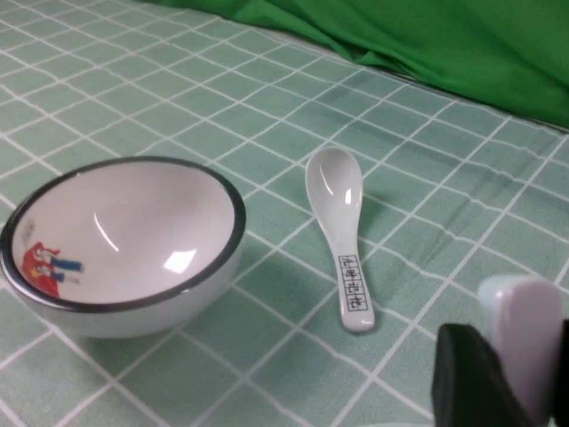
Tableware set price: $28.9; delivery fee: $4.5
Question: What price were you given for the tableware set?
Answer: The tableware set costs $28.9.

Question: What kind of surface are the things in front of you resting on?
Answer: A green checked cloth

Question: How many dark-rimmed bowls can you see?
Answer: You can see one dark-rimmed bowl.

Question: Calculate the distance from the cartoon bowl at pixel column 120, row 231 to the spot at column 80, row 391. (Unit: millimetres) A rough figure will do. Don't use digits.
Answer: eighty-six millimetres

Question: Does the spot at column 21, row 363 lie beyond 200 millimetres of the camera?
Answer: yes

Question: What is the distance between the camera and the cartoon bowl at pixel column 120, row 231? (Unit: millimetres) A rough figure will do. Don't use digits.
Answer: three hundred four millimetres

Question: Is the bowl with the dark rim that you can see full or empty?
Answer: Empty

